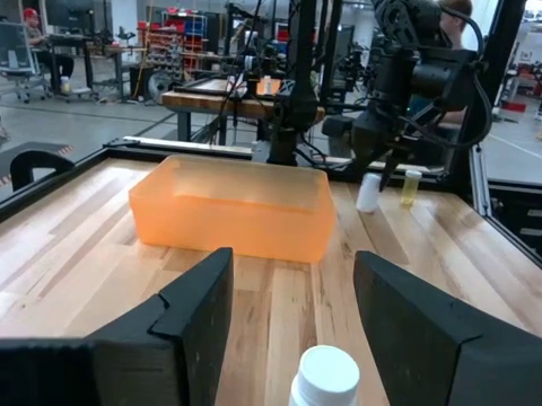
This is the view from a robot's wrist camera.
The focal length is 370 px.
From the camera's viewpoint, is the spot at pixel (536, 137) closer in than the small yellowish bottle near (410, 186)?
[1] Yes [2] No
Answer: 2
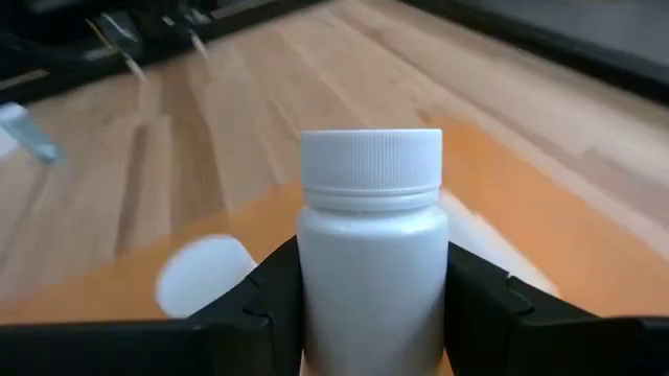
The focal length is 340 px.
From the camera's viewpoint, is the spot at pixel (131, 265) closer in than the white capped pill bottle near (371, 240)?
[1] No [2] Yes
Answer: 1
